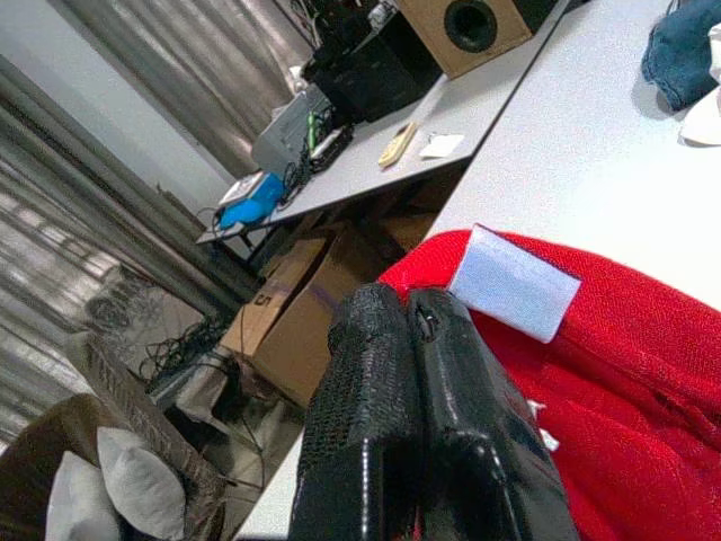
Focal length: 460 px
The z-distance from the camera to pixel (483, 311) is 98 mm.
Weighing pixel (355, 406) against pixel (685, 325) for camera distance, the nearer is pixel (355, 406).
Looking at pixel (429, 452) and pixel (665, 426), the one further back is pixel (665, 426).
